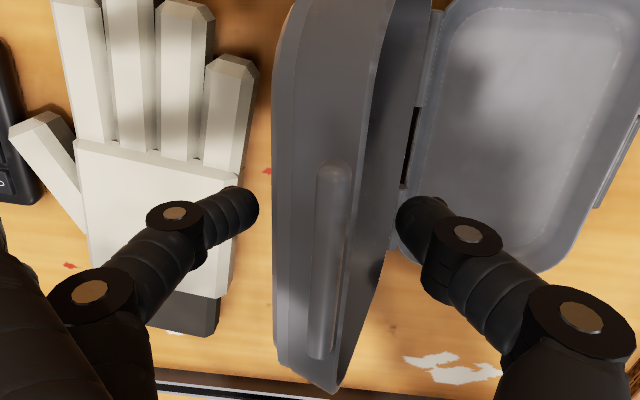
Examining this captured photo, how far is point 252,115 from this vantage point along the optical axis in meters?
0.205

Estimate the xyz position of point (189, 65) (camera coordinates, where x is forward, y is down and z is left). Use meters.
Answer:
(0.179, -0.062, 0.060)

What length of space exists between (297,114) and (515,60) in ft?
0.449

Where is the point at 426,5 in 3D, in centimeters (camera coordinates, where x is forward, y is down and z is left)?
(15.1, -7.6, -4.1)

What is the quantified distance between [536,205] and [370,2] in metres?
0.180

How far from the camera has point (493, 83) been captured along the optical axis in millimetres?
188

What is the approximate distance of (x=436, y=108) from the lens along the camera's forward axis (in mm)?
197

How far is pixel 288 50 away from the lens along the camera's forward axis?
9.1 centimetres

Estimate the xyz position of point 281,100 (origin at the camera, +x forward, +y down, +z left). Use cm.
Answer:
(9.6, -2.4, 0.9)

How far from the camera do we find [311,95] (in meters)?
0.091

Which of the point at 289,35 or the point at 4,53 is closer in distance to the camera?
the point at 289,35

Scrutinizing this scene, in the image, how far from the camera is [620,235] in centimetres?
22.8

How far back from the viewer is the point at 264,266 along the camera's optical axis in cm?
26.7

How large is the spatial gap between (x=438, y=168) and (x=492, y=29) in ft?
0.235

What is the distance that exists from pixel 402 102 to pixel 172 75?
108 mm

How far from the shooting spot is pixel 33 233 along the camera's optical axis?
0.892 ft

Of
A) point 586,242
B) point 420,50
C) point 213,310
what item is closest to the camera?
point 420,50

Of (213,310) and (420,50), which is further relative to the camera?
(213,310)

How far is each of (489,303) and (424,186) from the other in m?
0.129

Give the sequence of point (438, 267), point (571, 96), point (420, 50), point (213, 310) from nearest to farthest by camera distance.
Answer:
point (438, 267) → point (420, 50) → point (571, 96) → point (213, 310)

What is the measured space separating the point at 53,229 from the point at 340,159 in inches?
10.14

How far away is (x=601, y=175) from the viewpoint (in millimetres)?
193

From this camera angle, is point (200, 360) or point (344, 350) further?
point (200, 360)
